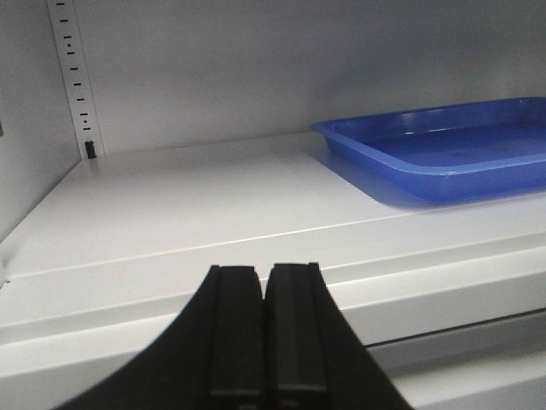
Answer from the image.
Along the camera's viewing axis, the spot at (x=286, y=283) is 104 millimeters out.
From where the picture was taken, the spot at (x=88, y=224) is about 337 millimeters away.
The spot at (x=419, y=342) sits 227 millimeters from the camera.
The spot at (x=118, y=84) is at a depth of 574 millimeters.
